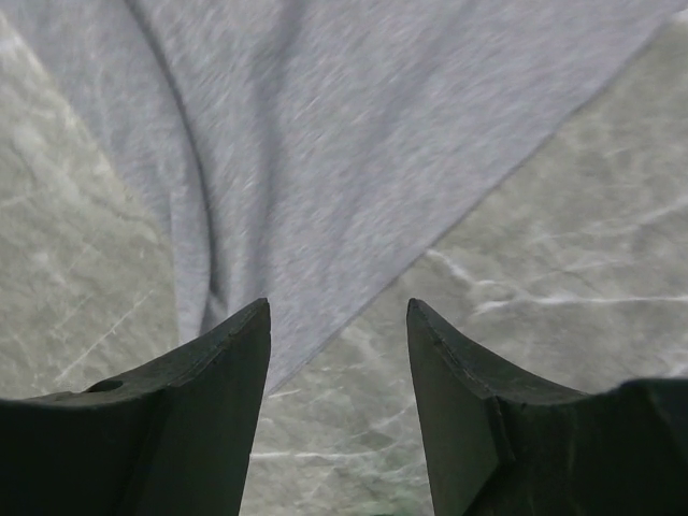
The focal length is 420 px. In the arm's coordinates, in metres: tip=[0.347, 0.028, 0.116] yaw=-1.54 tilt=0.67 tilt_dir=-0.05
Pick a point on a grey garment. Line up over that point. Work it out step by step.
Grey garment: pixel (304, 140)
Spot straight below the gripper: (333, 250)
Error right in the picture ≈ -0.015 m
Error up in the picture ≈ 0.062 m
Picture right, in the arm's axes = (cos(yaw), sin(yaw)) = (cos(-1.54), sin(-1.54)) = (0.031, -1.000)
Picture up, in the arm's axes = (-sin(yaw), cos(yaw)) = (1.000, 0.031)
Move = error right · picture right + error up · picture up = -0.015 · (0.031, -1.000) + 0.062 · (1.000, 0.031) = (0.062, 0.017) m
New position = tip + move = (0.347, 0.028) + (0.062, 0.017) = (0.409, 0.045) m
Distance to move = √(0.062² + 0.017²) = 0.064 m
Lined up to begin with (within 0.02 m)? 0.064 ≥ 0.02, so no
